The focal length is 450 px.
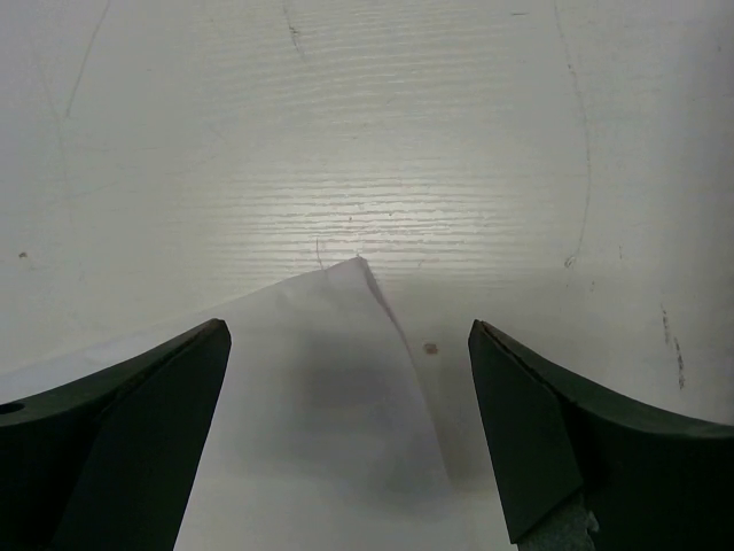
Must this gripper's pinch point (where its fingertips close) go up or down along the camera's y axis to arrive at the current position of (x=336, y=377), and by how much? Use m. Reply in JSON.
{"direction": "down", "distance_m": 0.028}

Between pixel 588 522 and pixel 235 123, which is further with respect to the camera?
pixel 235 123

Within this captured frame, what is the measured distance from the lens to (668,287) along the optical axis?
7.78 inches

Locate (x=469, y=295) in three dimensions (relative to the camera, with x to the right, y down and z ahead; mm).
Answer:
(46, 6, 204)

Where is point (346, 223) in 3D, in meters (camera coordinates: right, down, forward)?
(-0.009, -0.027, 0.208)

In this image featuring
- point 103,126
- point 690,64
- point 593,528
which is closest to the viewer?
point 593,528

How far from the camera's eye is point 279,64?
0.208 meters

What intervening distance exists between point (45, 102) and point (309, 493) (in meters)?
0.228

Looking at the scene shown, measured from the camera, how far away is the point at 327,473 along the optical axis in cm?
21.1

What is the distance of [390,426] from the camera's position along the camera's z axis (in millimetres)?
209

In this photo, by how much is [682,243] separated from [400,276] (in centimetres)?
12.6

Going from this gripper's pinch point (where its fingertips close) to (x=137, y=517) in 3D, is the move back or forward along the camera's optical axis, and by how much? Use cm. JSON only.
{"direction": "back", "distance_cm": 5.8}

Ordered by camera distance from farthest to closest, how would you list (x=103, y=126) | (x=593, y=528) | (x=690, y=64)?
(x=103, y=126)
(x=690, y=64)
(x=593, y=528)

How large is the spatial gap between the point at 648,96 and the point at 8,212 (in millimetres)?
306

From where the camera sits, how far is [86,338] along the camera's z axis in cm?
21.9

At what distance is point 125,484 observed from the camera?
0.286ft

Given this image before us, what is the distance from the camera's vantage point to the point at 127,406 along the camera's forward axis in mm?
87

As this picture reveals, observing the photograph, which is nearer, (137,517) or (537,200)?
(137,517)

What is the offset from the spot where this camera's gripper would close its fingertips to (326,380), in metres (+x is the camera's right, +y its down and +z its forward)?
(-0.013, 0.029, 0.061)

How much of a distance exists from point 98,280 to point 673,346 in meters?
0.270

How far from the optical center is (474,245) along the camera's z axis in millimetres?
204

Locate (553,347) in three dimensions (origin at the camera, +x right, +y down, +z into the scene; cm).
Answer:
(8.4, 2.9, 20.2)

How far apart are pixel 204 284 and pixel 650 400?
21.2 cm

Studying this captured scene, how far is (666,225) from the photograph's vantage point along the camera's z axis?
0.197 metres

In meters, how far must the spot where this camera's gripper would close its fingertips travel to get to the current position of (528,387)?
0.066

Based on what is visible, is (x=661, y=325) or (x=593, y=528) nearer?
(x=593, y=528)

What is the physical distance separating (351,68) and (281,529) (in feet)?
0.721
